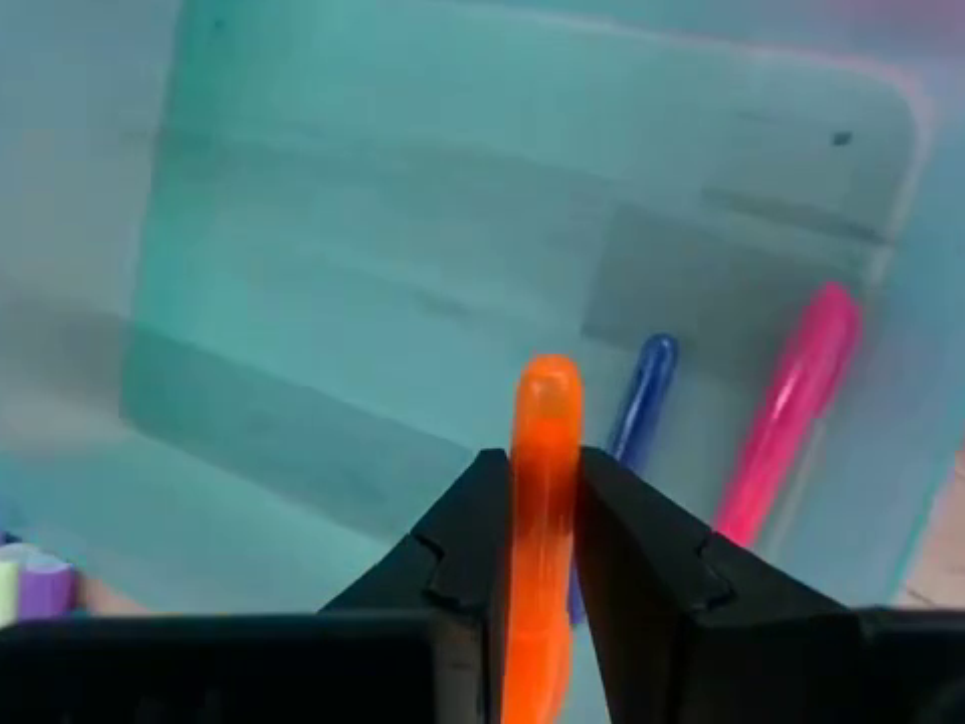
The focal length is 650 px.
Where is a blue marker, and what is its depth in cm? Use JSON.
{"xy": [636, 399], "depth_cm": 17.9}
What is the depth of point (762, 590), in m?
0.06
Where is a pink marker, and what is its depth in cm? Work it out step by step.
Pixel: (791, 411)
Edges: (765, 402), (811, 426)
Apparent span = √((811 − 765)² + (426 − 402)²) = 52 px
Physical span ≈ 1.2 cm
Depth = focal length × physical span ÷ apparent span = 650 × 1.2 ÷ 52 = 15.0 cm
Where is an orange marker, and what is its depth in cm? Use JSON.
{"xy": [545, 411], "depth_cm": 11.1}
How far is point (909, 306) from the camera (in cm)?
16.0
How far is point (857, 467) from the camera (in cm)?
16.8
